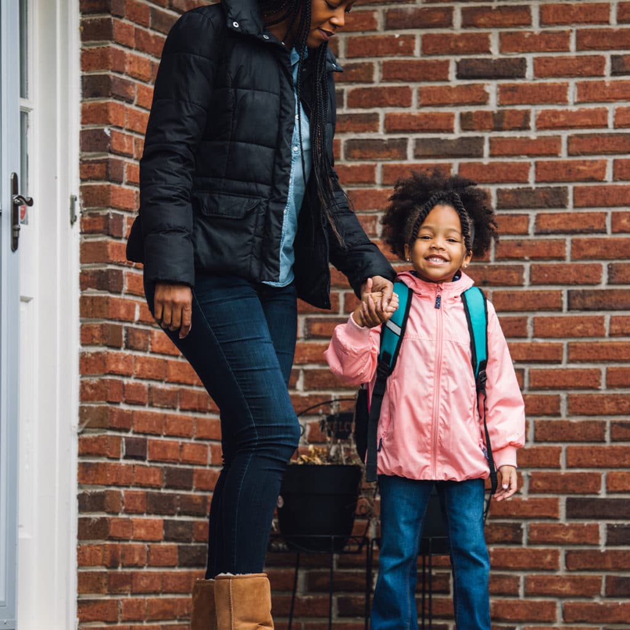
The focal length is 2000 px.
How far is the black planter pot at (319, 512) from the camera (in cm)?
704.7
